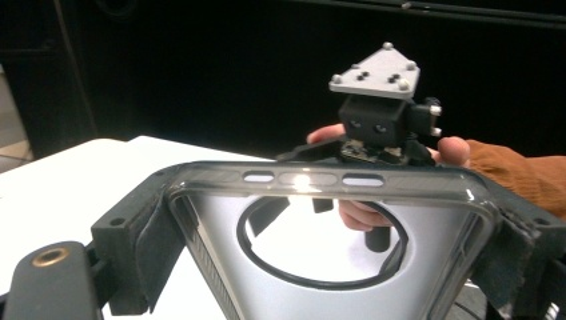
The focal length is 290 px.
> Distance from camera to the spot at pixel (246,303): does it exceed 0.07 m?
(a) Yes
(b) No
(a) Yes
